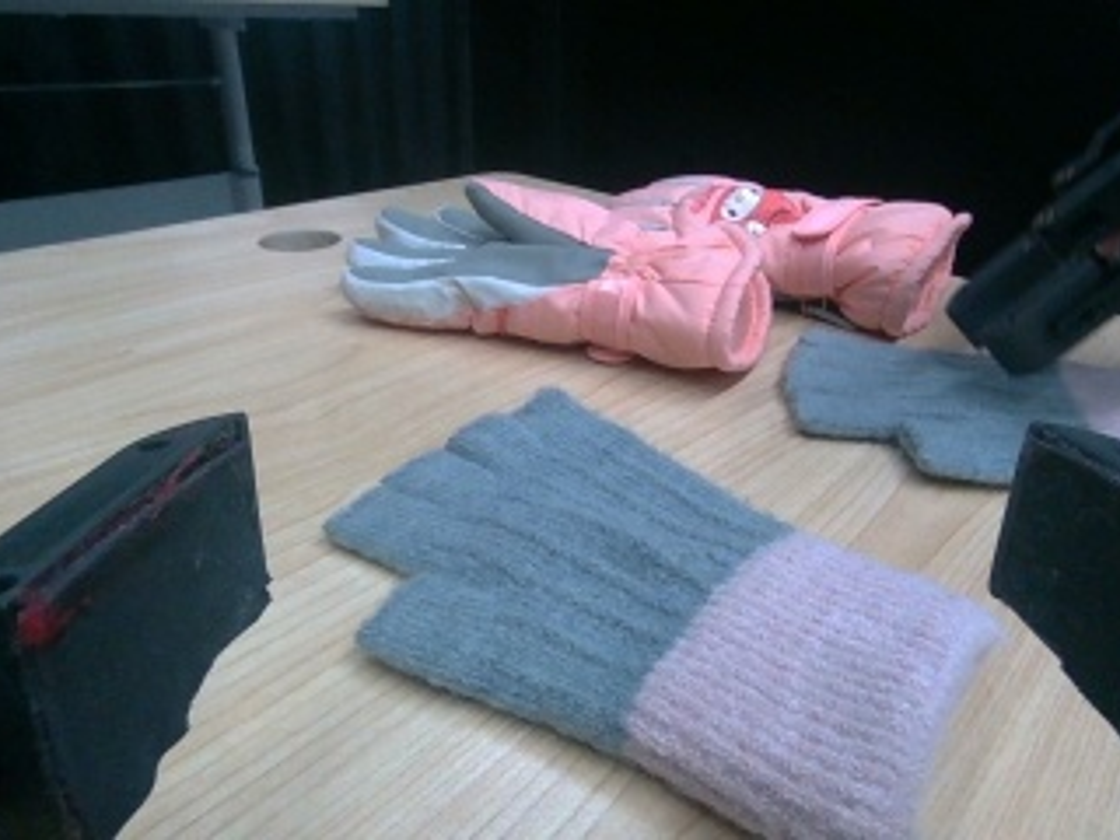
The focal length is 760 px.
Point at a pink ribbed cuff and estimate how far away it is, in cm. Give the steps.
Pixel: (799, 691)
Edges: (682, 638), (936, 747)
Size in pixels = √((936 − 682)² + (747 − 638)²) = 276 px
Actual size ≈ 5.1 cm
Distance = focal length × actual size ÷ size in pixels = 760 × 5.1 ÷ 276 = 14.0 cm
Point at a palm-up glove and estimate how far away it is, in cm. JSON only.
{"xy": [656, 295], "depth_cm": 29.5}
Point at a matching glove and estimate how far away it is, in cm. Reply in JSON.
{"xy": [614, 603], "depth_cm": 17.8}
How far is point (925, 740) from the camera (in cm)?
13.6
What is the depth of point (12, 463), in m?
0.241
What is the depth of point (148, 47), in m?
1.059
